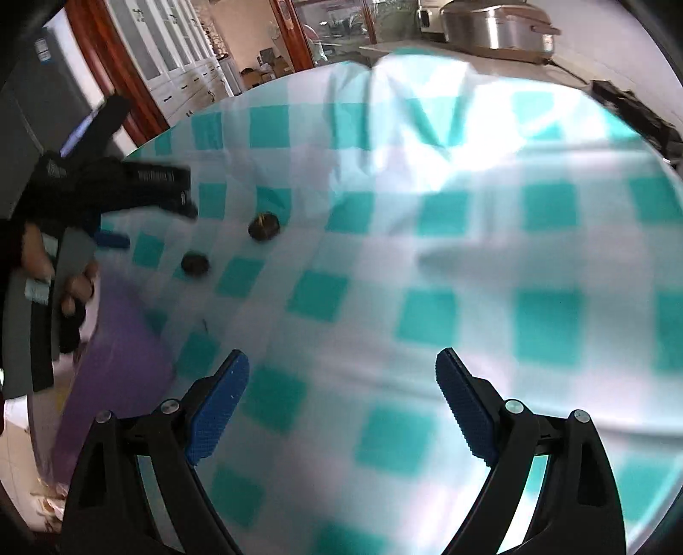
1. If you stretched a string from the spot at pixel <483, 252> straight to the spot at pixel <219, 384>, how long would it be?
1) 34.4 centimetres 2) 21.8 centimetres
2)
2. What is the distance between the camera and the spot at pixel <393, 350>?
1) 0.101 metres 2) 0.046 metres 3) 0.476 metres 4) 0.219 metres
4)
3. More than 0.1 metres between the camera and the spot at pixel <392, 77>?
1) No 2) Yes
2)
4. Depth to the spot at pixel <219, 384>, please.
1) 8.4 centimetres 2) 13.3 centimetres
1)
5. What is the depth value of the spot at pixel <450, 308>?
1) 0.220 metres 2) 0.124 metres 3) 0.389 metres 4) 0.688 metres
1)
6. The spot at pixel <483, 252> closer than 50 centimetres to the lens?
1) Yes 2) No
1)
